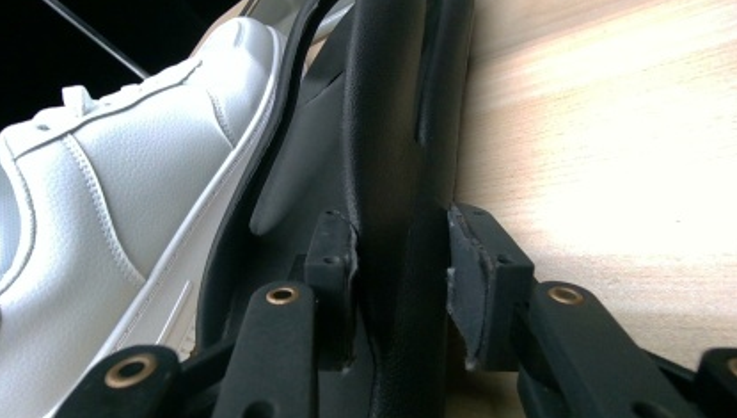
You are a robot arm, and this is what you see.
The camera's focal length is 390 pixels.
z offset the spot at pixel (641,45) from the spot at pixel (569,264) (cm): 2.1
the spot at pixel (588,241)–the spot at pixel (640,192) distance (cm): 1.9
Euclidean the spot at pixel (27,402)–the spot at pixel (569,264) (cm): 19.7
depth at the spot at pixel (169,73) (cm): 22.2
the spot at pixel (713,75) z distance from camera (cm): 10.8
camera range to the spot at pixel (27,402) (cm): 14.6
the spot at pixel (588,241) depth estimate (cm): 10.6
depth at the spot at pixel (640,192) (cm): 10.4
